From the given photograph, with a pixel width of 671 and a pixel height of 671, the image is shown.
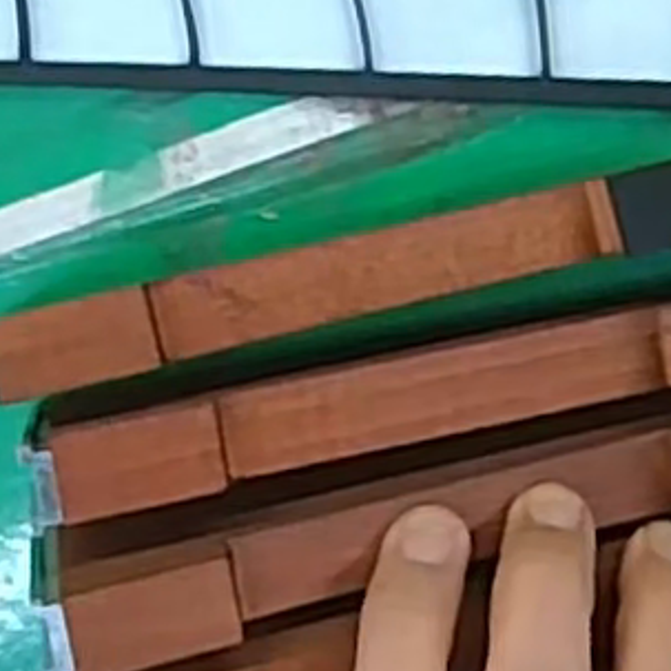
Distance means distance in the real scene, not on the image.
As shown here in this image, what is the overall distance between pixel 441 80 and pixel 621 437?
0.087 meters

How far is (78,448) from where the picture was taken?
237 millimetres

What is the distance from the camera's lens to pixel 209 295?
0.251 meters

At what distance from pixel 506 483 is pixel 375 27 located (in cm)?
10.3

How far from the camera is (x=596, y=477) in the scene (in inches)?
10.25

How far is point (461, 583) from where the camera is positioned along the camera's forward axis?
0.247m

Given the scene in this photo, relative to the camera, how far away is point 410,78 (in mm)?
301

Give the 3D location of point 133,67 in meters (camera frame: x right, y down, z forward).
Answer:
(-0.043, -0.057, 0.303)

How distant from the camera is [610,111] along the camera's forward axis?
0.991 feet

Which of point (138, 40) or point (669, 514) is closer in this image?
point (669, 514)

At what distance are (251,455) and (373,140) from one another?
8.7 cm

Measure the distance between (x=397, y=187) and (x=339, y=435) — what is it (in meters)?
0.074

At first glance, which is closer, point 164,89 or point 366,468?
point 366,468

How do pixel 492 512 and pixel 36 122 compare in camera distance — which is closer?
pixel 492 512

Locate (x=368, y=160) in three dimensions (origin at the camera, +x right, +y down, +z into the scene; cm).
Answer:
(0.7, -3.8, 30.6)

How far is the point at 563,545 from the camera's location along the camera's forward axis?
0.795ft

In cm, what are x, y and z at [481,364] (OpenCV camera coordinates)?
(2.6, 0.5, 25.8)

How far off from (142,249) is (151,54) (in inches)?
1.66

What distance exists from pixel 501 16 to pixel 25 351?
0.417 feet

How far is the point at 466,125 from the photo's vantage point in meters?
0.305

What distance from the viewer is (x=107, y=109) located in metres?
0.307
